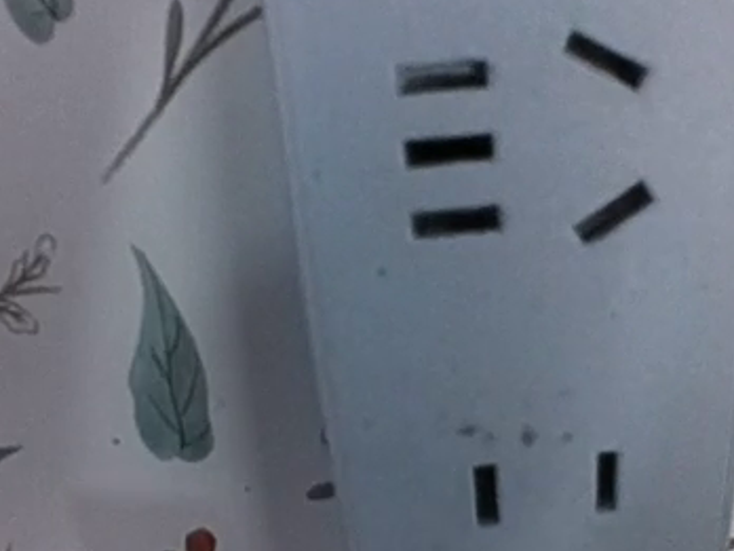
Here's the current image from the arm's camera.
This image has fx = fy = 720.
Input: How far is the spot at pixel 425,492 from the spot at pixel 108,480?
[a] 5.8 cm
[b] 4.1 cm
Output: a
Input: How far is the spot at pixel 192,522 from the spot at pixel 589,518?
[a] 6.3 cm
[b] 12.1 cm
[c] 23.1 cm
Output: a
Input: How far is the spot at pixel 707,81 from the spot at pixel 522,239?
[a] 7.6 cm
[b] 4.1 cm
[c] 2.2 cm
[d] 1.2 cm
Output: c
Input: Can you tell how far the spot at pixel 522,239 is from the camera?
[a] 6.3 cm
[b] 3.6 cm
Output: a
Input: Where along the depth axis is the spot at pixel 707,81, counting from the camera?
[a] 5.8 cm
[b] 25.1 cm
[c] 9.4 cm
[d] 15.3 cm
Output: a
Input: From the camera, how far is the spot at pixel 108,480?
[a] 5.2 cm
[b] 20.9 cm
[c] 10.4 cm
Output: c
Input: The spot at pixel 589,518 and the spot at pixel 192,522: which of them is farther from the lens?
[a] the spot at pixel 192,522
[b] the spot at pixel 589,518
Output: a
